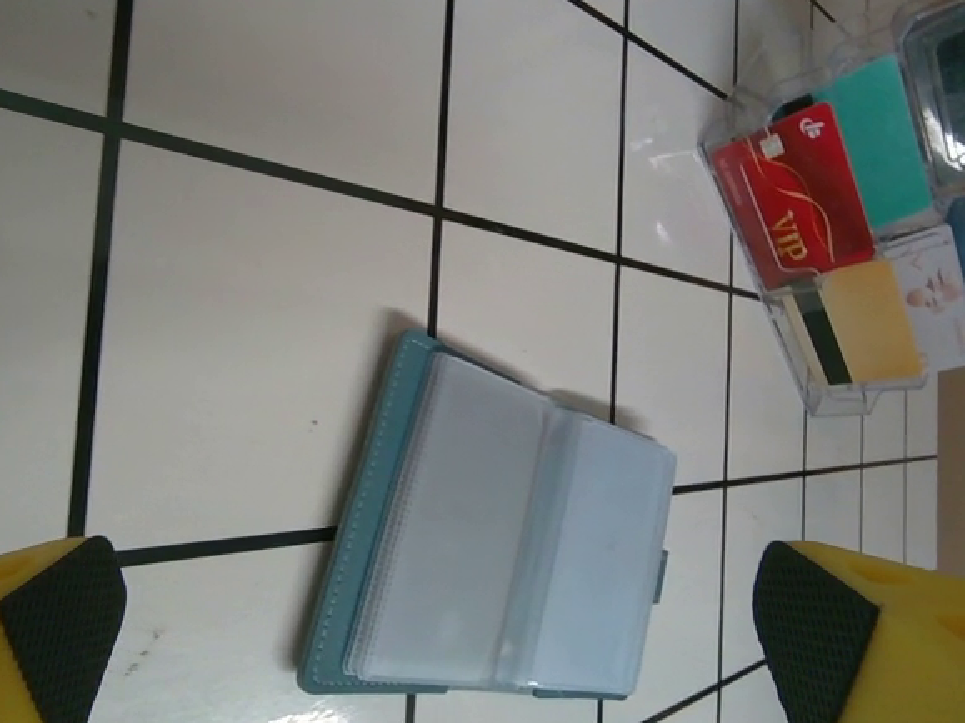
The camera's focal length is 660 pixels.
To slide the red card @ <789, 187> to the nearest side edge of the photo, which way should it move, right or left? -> Right
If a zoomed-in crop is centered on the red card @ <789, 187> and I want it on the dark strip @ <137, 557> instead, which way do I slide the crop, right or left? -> Left
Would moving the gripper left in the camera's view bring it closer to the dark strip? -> Yes
